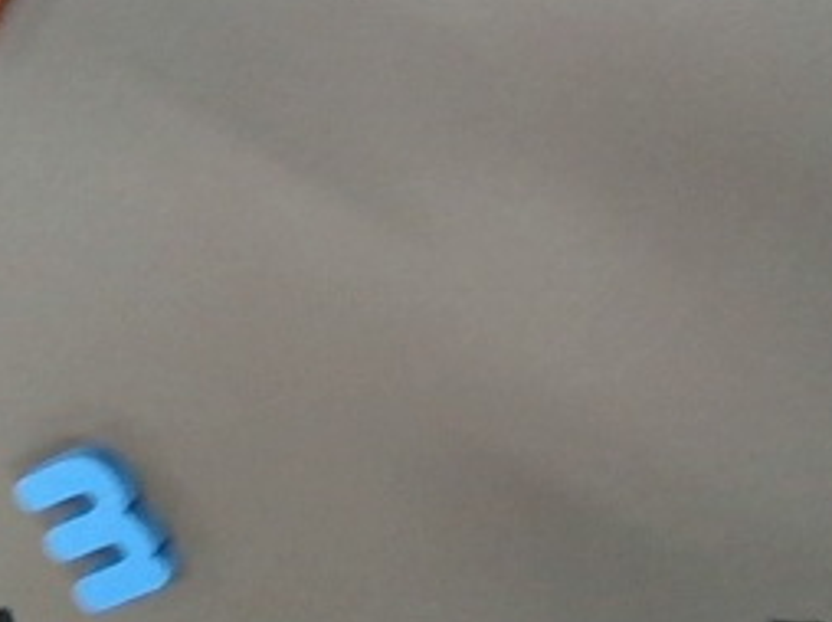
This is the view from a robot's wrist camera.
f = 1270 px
**If this photo were printed mirror-reversed across a two-page spread, which page would the blue letter be on, left or right?**
Right

**Would someone who claims the blue letter lies left of the image centre be mistaken?**
No

